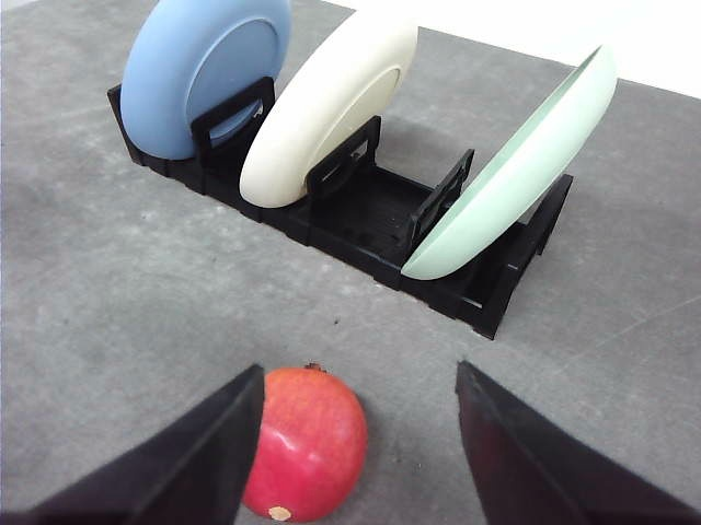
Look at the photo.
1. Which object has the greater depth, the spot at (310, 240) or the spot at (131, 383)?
The spot at (310, 240)
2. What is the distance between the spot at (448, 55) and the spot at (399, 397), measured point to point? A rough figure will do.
52 cm
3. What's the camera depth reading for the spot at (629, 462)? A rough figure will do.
31 cm
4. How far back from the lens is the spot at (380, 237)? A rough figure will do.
44 cm
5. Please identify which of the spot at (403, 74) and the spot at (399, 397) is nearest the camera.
The spot at (399, 397)
